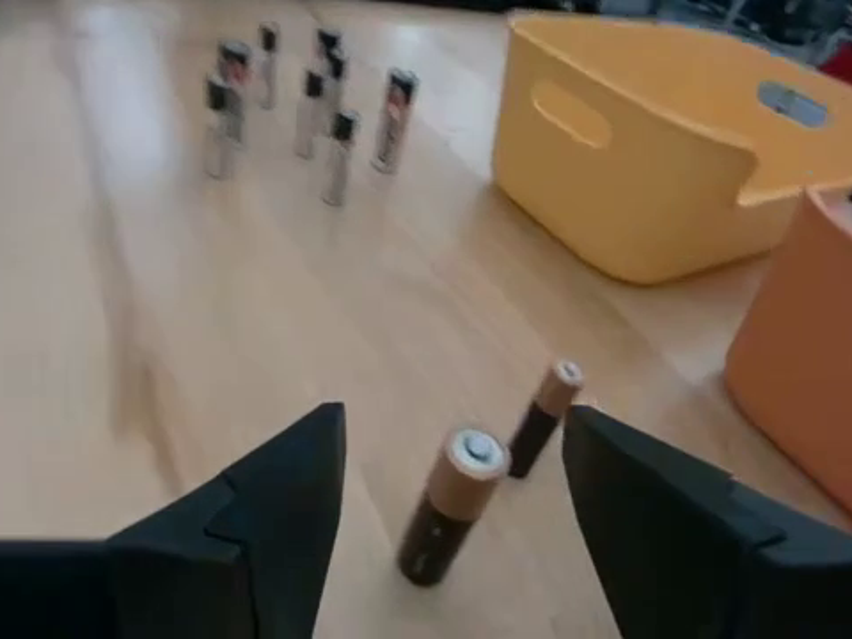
Which side border of the image, left or right, has more space between it and the copper-topped battery seen at (x=561, y=384)?

left

If the photo were mistakenly rotated 180 degrees and then flipped top-to-bottom, which side of centre would the copper-topped battery seen at (x=561, y=384) be on, right or left?

left

